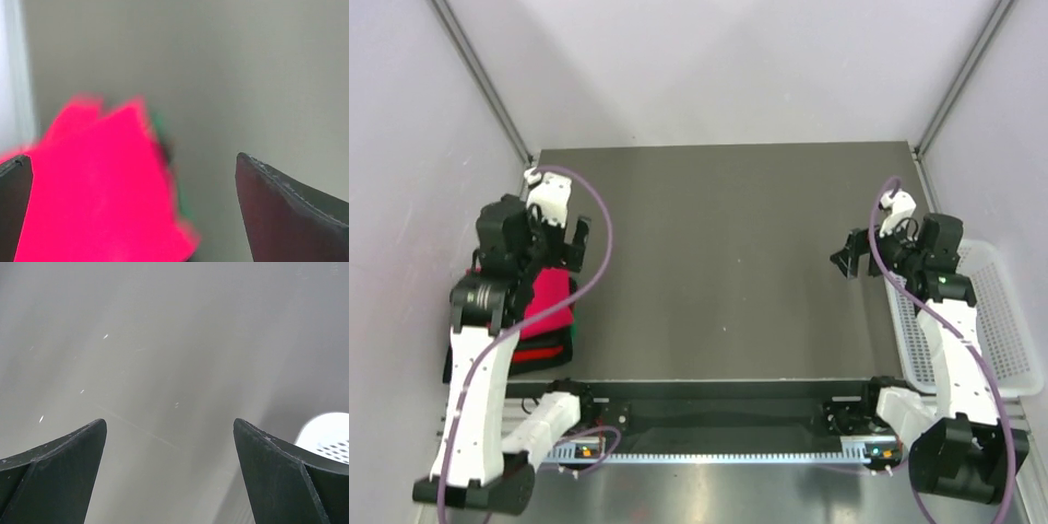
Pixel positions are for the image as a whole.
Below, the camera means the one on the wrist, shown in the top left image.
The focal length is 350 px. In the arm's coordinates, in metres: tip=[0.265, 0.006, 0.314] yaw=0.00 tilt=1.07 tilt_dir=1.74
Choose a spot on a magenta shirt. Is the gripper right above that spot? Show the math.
Magenta shirt: pixel (98, 217)
Where the gripper would land: (209, 172)
Error right in the picture ≈ -0.097 m
Error up in the picture ≈ -0.044 m
Picture right, in the arm's axes = (cos(yaw), sin(yaw)) = (cos(0.00), sin(0.00)) = (1.000, 0.000)
Picture up, in the arm's axes = (-sin(yaw), cos(yaw)) = (0.000, 1.000)
Move = error right * picture right + error up * picture up = -0.097 * (1.000, 0.000) + (-0.044) * (0.000, 1.000) = (-0.097, -0.044) m
Goal = tip + move = (0.265, 0.006) + (-0.097, -0.044) = (0.168, -0.038) m
Distance to move = sqrt((-0.097)^2 + (-0.044)^2) = 0.107 m
Lined up (within 0.02 m)? 0.107 >= 0.02, so no
